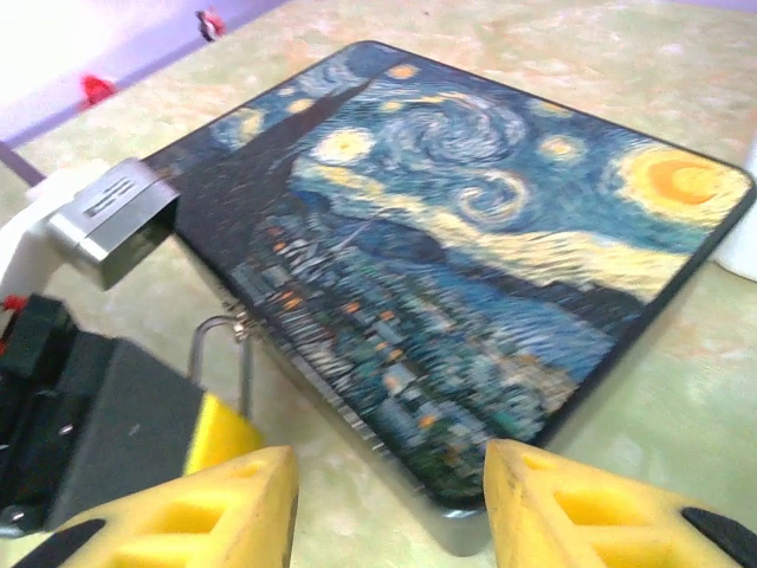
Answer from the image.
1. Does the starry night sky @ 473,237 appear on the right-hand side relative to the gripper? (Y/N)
Y
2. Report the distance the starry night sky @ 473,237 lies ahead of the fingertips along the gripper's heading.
About 0.102 meters, forward only.
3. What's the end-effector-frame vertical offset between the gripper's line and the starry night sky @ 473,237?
0.014 meters up in the tool frame.
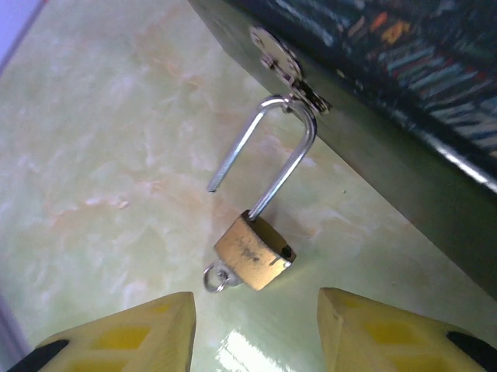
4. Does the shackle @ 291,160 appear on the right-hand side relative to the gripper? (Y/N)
Y
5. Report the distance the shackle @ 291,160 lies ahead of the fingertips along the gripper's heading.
About 0.039 meters, forward only.
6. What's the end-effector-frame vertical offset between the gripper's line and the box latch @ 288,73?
0.065 meters up in the tool frame.
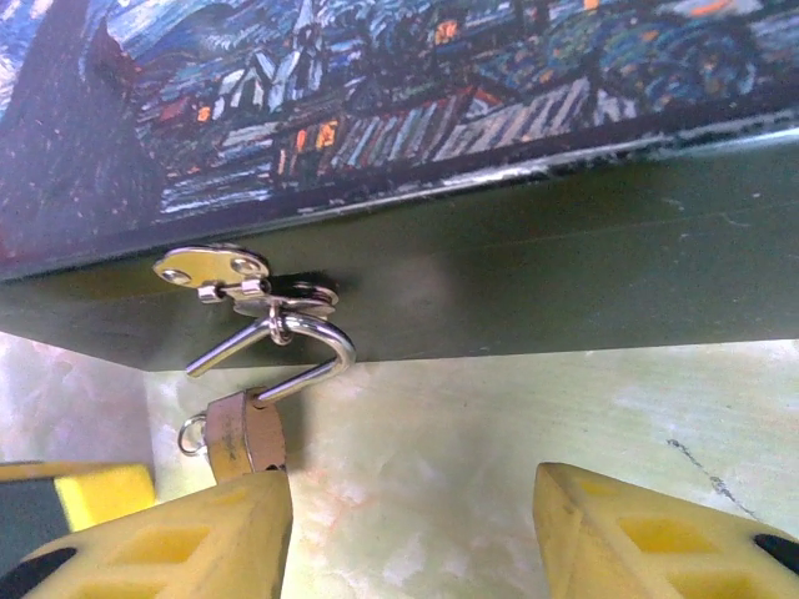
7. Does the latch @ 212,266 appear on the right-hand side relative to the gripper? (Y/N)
N
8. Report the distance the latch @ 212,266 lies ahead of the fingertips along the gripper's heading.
About 0.010 meters, forward only.
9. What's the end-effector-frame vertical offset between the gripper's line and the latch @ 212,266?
0.042 meters up in the tool frame.
